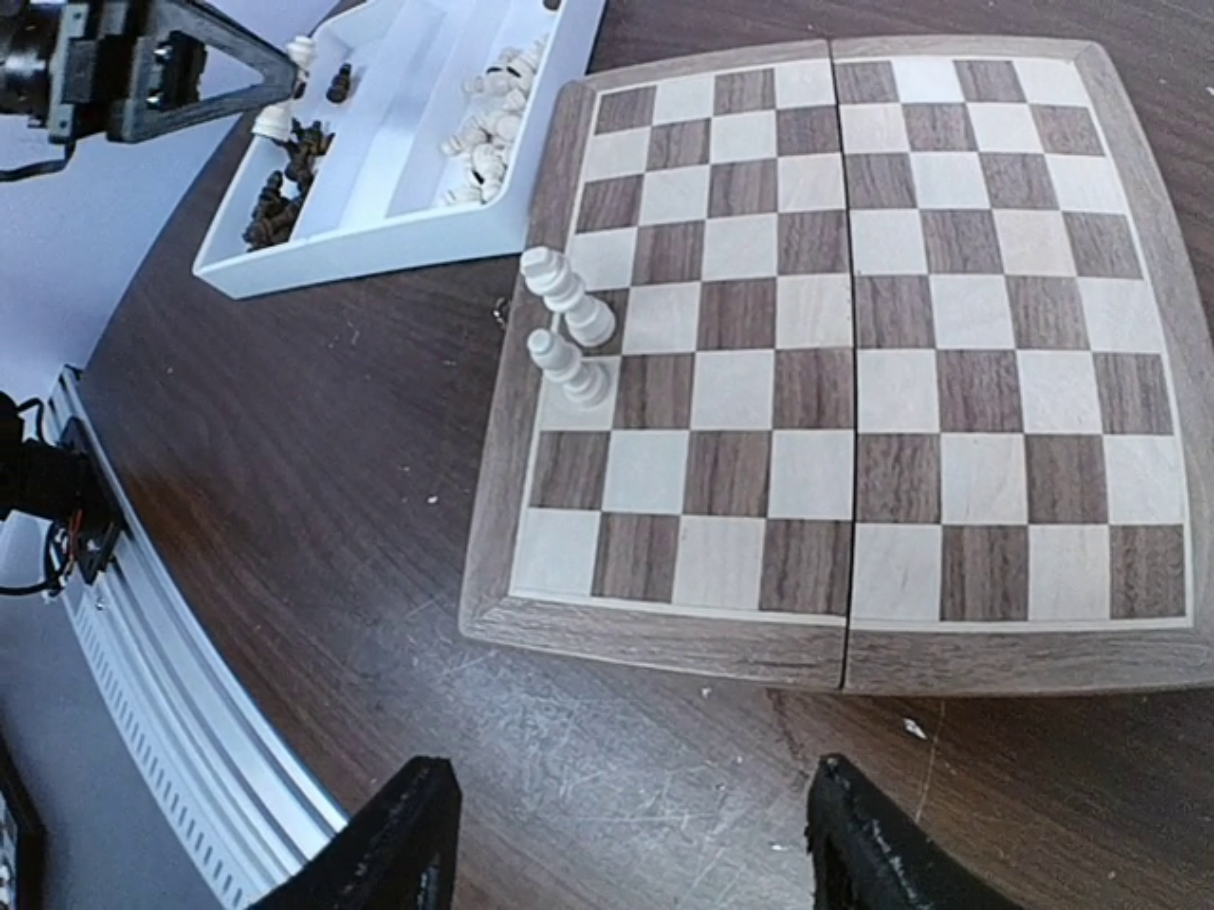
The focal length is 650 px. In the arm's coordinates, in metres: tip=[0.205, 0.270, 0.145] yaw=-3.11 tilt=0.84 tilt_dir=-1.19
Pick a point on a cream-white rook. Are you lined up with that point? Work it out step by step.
Cream-white rook: pixel (551, 275)
Where the gripper would land if it went straight down: (762, 726)
Error right in the image ≈ -0.046 m
Error up in the image ≈ 0.148 m
Image right, in the arm's axes = (cos(yaw), sin(yaw)) = (cos(-3.11), sin(-3.11)) = (-1.000, -0.032)
Image up, in the arm's axes = (-sin(yaw), cos(yaw)) = (0.032, -1.000)
Move = error right × image right + error up × image up = -0.046 × (-1.000, -0.032) + 0.148 × (0.032, -1.000) = (0.051, -0.147) m
Goal = tip + move = (0.205, 0.270) + (0.051, -0.147) = (0.256, 0.123) m
Distance to move = √(0.051² + (-0.147)²) = 0.156 m
Lined up (within 0.02 m)? 0.156 ≥ 0.02, so no
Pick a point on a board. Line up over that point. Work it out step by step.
Board: pixel (886, 421)
Where the gripper would land if it went straight down: (762, 726)
Error right in the image ≈ 0.053 m
Error up in the image ≈ 0.097 m
Image right, in the arm's axes = (cos(yaw), sin(yaw)) = (cos(-3.11), sin(-3.11)) = (-1.000, -0.032)
Image up, in the arm's axes = (-sin(yaw), cos(yaw)) = (0.032, -1.000)
Move = error right × image right + error up × image up = 0.053 × (-1.000, -0.032) + 0.097 × (0.032, -1.000) = (-0.050, -0.099) m
Goal = tip + move = (0.205, 0.270) + (-0.050, -0.099) = (0.155, 0.171) m
Distance to move = √((-0.050)² + (-0.099)²) = 0.111 m
Already lined up (within 0.02 m)? 0.111 ≥ 0.02, so no
